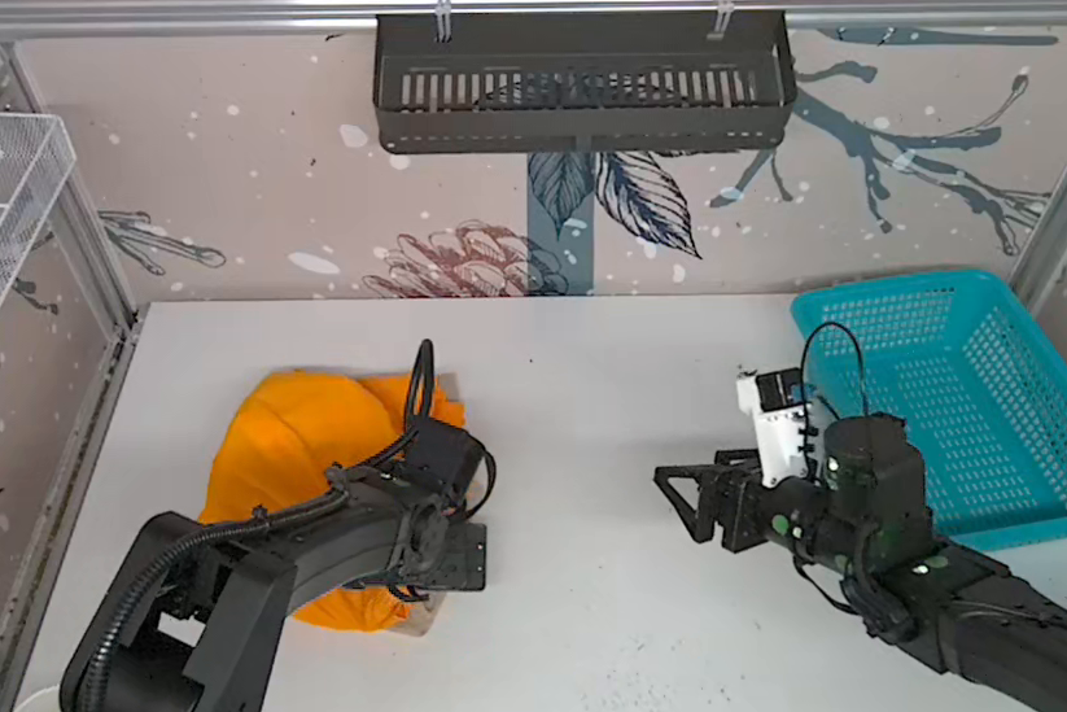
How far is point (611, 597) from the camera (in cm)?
96.2
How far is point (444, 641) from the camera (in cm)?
93.9
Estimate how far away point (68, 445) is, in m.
1.15
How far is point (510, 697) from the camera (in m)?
0.89
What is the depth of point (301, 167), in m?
1.12
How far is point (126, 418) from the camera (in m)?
1.13
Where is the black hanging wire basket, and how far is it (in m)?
(721, 77), 0.952 m
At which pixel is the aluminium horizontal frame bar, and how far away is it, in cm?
(8, 11), 93.8 cm
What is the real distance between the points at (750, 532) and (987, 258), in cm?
68.4
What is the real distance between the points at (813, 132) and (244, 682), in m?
0.87
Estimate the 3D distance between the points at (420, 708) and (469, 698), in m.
0.05
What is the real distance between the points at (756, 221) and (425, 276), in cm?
43.1
